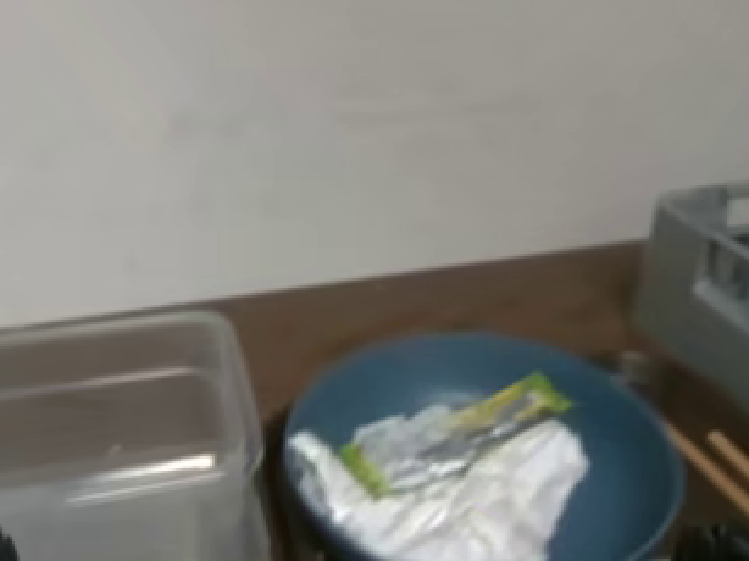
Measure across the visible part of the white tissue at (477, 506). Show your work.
Real size ≈ 12.7 cm
Edges: (326, 513), (565, 502)
Size in pixels = √((565 - 326)² + (513 - 502)²) = 239 px
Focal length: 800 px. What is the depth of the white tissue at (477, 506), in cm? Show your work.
Distance from the camera = focal length · real size / size in pixels = 800 · 12.7 / 239 = 42.5 cm
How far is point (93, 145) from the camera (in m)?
0.57
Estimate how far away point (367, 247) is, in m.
0.67
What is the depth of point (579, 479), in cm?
43.6
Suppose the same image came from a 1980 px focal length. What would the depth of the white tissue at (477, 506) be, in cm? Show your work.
Distance from the camera = focal length · real size / size in pixels = 1980 · 12.7 / 239 = 105.2 cm
